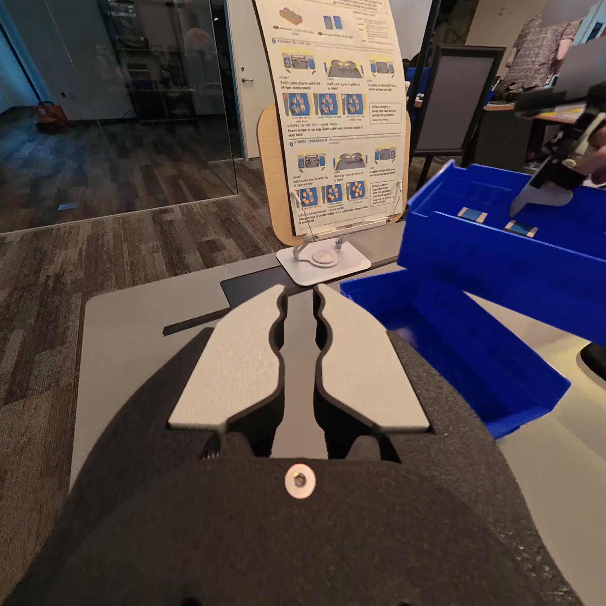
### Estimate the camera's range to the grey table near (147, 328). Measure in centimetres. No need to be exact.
Maybe 50 centimetres.

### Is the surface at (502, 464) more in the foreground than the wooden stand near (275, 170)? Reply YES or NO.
YES.

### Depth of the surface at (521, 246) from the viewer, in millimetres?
About 278 millimetres from the camera.

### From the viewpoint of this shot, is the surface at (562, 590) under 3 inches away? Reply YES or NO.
YES.

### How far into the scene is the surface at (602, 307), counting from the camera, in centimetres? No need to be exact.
About 27 centimetres from the camera.

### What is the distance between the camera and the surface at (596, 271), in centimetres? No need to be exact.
Its depth is about 25 centimetres.

